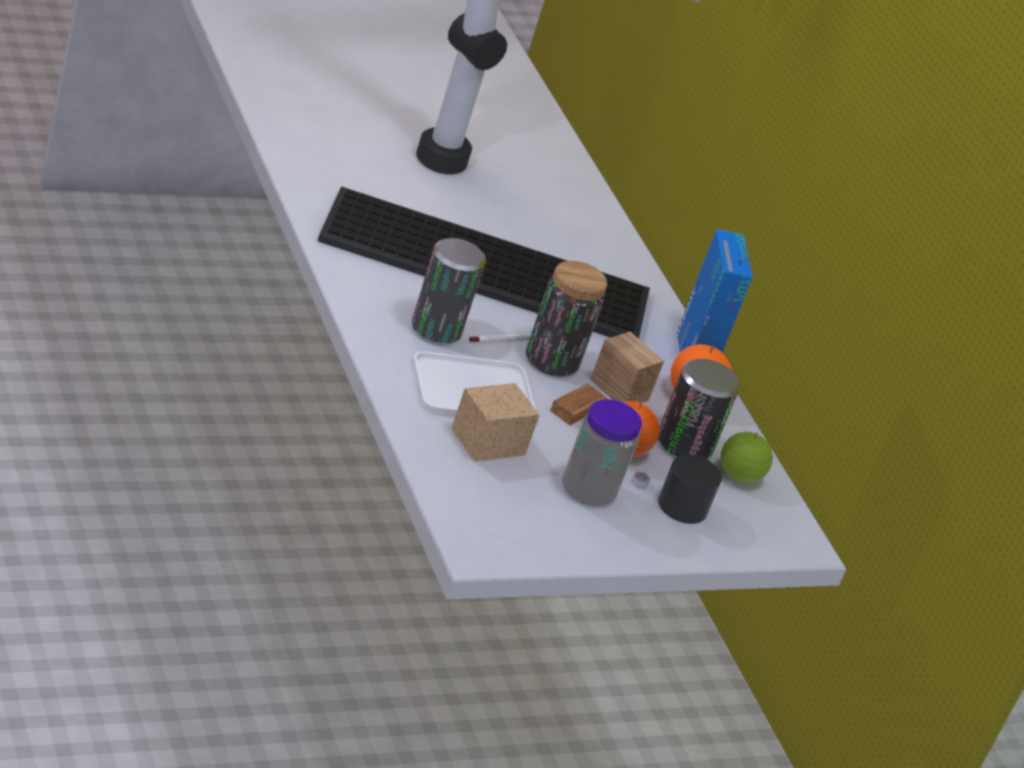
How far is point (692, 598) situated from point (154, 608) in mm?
883

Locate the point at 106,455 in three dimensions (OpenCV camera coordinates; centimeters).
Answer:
(-62.8, 11.1, 380.2)

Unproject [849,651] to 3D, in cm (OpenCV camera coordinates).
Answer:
(48.5, 38.4, 352.6)

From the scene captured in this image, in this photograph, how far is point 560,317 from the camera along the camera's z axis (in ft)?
9.90

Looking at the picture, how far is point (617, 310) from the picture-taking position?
3.20 metres

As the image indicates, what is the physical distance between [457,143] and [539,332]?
438 mm

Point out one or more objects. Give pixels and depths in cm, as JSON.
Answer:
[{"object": "keyboard", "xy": [503, 270], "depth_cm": 320.3}]

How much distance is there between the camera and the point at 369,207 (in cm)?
324.1

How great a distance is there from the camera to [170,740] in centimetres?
336.0

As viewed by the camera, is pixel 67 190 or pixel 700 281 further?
pixel 67 190

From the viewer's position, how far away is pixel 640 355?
3046mm

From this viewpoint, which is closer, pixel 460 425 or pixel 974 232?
pixel 460 425

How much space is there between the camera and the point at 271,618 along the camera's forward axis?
11.846ft

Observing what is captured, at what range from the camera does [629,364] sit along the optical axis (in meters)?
3.03

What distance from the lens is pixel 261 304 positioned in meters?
4.24

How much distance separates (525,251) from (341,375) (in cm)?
94.6

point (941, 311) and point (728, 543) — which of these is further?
point (941, 311)

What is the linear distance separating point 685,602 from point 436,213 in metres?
0.92
